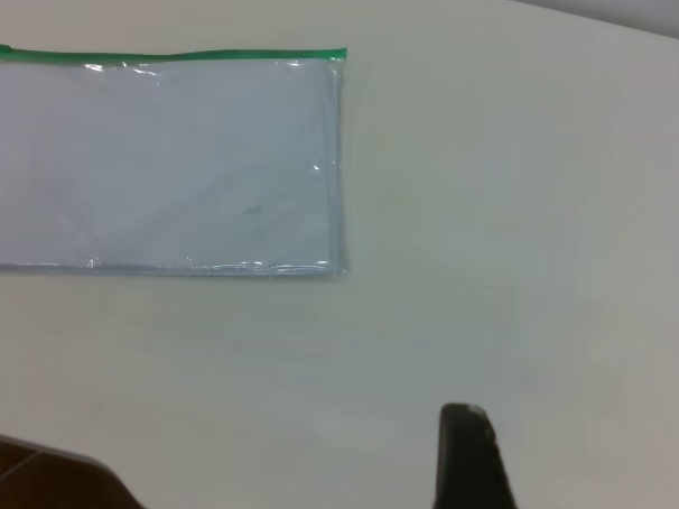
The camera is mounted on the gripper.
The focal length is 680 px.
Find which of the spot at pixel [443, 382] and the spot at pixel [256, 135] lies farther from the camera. The spot at pixel [256, 135]
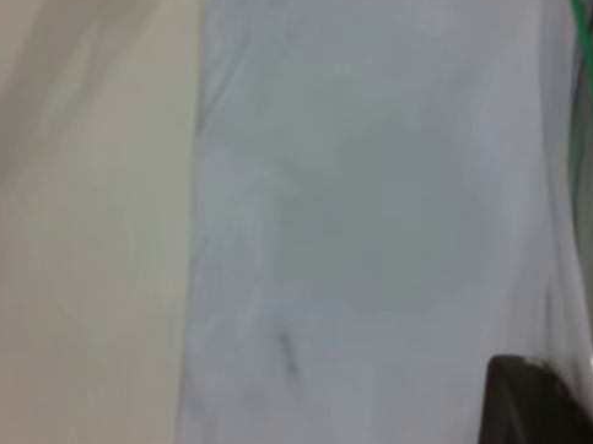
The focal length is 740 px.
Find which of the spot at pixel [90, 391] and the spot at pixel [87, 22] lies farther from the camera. The spot at pixel [87, 22]
